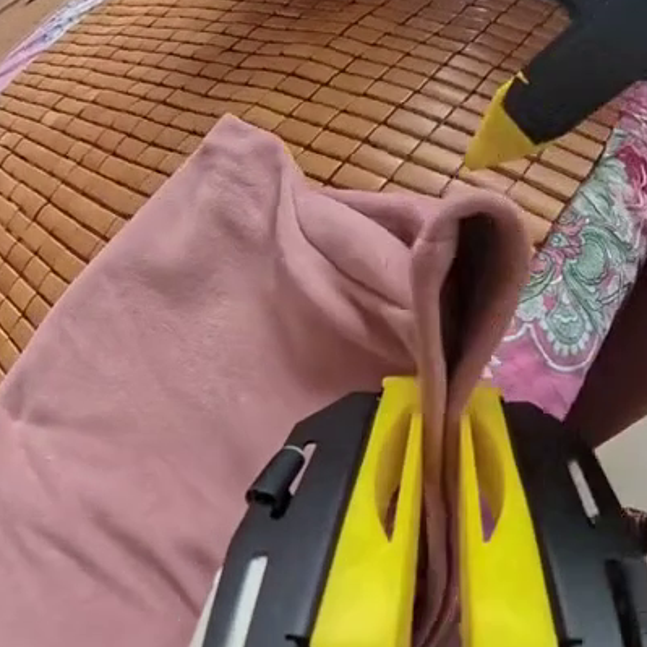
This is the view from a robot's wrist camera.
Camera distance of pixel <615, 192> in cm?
about 32.0 centimeters
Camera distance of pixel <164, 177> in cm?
about 43.7 centimeters
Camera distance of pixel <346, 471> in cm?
about 8.9 centimeters
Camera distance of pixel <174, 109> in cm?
about 48.6 centimeters
